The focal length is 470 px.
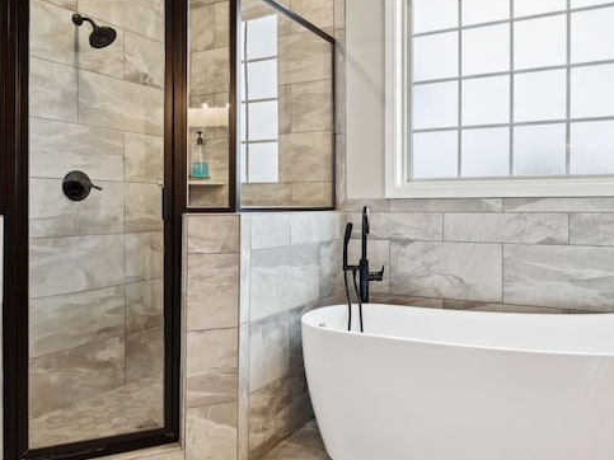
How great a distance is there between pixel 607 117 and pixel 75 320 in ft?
8.55

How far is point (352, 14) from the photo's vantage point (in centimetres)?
267

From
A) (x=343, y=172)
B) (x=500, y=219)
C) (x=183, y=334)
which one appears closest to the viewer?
(x=183, y=334)

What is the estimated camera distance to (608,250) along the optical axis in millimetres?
2070

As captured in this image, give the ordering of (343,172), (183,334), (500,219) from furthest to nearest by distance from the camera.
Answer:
(343,172)
(500,219)
(183,334)

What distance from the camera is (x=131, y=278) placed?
2.15 meters

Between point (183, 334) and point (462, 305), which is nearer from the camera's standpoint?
point (183, 334)

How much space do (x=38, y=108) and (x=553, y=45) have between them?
7.69ft

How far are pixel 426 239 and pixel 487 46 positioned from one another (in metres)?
1.09

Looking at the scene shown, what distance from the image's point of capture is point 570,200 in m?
2.13

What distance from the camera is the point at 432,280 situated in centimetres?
248

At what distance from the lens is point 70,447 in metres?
1.81

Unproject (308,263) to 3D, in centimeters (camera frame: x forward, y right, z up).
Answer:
(237, 1, -17)

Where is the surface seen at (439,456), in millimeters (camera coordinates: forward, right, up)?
(1684, 479, -818)

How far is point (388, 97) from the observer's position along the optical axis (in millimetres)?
2567

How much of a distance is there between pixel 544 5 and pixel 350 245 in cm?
162

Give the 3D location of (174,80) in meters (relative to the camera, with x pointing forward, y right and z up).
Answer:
(1.92, -0.53, 0.60)

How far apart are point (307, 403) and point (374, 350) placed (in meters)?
0.87

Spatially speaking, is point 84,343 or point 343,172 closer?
point 84,343

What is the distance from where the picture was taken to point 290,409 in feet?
7.55

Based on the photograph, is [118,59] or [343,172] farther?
[343,172]

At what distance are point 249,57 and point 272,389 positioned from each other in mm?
1522

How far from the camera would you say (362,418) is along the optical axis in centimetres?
182
